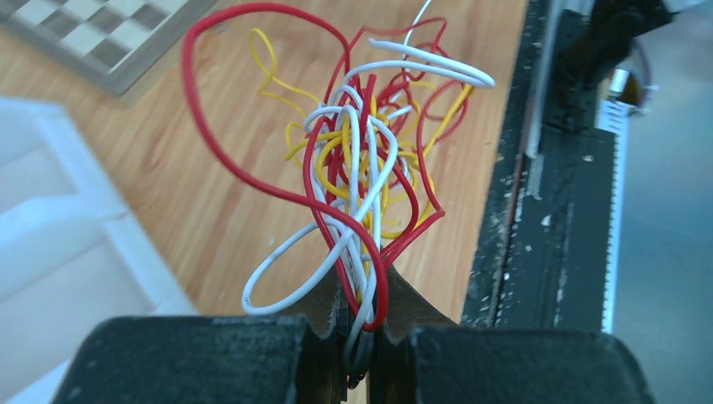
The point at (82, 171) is 0.042 meters above the table.
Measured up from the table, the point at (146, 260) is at 0.039 meters.
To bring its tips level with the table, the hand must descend 0.229 meters.
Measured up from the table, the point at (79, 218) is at 0.058 meters.
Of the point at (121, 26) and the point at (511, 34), the point at (511, 34) is lower.
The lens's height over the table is 0.375 meters.
